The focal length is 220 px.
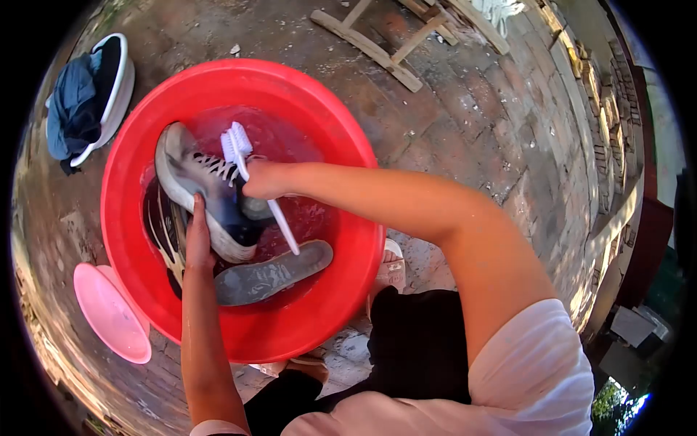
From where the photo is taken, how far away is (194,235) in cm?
30.1

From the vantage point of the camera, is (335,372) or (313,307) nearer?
(313,307)

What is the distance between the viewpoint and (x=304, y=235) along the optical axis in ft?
1.313

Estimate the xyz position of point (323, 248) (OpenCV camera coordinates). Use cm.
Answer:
(-5.2, 4.4, 42.2)

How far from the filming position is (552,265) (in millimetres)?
954

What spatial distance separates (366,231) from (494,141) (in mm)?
557

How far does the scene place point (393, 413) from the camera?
14.4cm

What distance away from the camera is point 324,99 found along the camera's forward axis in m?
0.262

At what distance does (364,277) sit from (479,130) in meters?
0.550

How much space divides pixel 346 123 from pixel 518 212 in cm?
75.6

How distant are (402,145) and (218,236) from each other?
436mm

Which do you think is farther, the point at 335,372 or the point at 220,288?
the point at 335,372

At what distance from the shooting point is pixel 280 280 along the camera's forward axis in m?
0.426

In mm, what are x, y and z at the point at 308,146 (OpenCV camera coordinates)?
(-72, -136, 363)

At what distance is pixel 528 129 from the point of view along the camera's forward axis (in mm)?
602

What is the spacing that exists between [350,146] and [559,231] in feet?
4.392

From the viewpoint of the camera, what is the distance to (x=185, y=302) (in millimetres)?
274

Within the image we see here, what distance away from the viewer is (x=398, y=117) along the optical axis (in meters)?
0.476

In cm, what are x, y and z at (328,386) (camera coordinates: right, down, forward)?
(-8.5, 61.5, 68.9)

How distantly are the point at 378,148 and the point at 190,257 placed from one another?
0.442 metres
